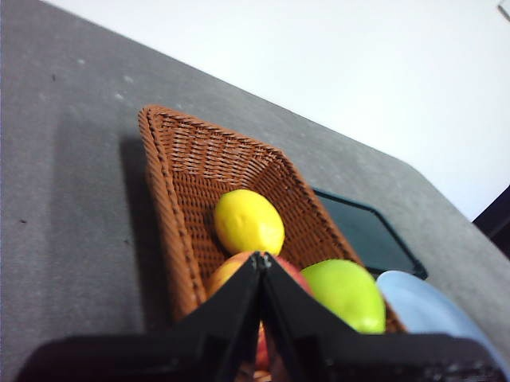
[request] If I stand where the camera is, which way do I move my hand to go from the red apple to the yellow-green fruit at x=343, y=286, right or left?
[reply] Right
[request] If the photo were read like a map with north at the top, which of the red apple or the lemon would be further south?
[reply] The red apple
[request] Would a right-to-left scan of this photo reach the yellow-green fruit at x=343, y=286 before the red apple?
[reply] Yes
[request] Which side of the frame, right or left, holds the plate at x=425, y=310?
[reply] Right
